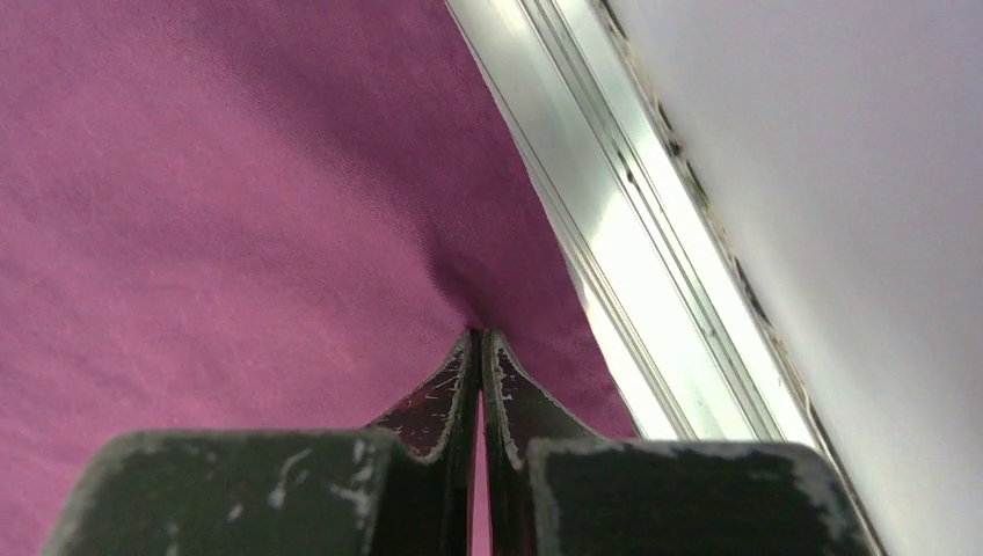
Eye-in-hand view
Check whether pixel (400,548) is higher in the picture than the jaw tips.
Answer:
no
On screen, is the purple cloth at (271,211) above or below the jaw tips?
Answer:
above
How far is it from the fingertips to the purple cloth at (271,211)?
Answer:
0.076 m
